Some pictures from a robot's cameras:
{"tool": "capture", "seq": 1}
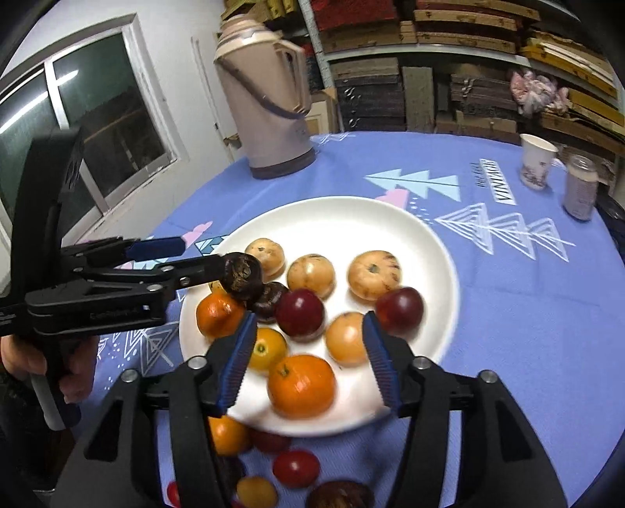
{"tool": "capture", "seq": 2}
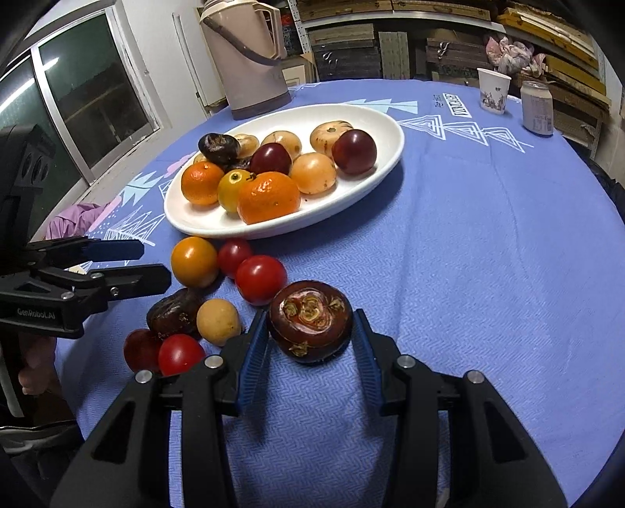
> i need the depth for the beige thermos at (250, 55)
14.1 inches
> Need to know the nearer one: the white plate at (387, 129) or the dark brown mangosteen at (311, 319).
The dark brown mangosteen
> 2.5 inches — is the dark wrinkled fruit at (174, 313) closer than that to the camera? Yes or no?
No
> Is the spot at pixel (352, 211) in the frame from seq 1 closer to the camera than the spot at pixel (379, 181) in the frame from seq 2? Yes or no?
No
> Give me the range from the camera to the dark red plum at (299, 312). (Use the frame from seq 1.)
6.8 inches
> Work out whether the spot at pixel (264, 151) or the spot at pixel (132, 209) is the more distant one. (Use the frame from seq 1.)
The spot at pixel (132, 209)
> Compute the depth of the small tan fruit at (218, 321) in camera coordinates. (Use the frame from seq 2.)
4.8 inches
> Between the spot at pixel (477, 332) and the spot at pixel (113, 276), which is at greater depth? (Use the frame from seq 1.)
The spot at pixel (477, 332)
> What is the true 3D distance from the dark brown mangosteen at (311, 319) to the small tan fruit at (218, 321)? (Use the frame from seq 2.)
2.1 inches
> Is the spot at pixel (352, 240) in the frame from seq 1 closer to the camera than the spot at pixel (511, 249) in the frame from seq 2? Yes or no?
No
